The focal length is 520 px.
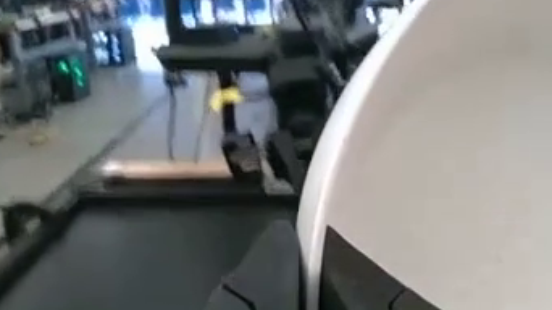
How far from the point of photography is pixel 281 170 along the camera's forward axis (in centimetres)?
54.8

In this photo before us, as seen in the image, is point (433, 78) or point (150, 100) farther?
point (150, 100)

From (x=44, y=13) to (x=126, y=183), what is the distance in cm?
480.6

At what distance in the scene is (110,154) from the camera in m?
3.666

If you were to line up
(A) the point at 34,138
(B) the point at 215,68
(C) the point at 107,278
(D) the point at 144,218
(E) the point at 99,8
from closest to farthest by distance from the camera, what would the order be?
1. (C) the point at 107,278
2. (D) the point at 144,218
3. (B) the point at 215,68
4. (A) the point at 34,138
5. (E) the point at 99,8

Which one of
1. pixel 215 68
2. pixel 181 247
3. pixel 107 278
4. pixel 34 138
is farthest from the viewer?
pixel 34 138

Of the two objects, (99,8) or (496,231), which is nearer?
(496,231)

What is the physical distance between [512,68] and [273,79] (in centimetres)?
41.7

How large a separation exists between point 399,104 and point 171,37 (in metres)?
1.290

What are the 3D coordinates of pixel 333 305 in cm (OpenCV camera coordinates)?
(0.8, 2.2, 7.8)

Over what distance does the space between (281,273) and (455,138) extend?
0.076 m

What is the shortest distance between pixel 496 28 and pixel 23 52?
17.325 feet

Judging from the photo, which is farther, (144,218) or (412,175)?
(144,218)

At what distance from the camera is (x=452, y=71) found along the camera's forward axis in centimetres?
13.2

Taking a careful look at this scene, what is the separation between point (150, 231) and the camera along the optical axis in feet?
2.317

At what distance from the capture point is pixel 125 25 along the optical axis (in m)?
5.553

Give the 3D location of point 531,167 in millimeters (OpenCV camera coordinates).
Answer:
(68, 3, 143)

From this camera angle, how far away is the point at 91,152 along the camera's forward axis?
3.725 m

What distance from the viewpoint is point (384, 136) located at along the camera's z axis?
0.417 feet

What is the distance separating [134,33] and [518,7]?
5.852 metres

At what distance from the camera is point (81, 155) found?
365.8cm

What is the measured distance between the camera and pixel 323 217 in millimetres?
95

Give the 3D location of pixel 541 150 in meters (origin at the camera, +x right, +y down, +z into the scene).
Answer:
(0.071, -0.001, 0.143)
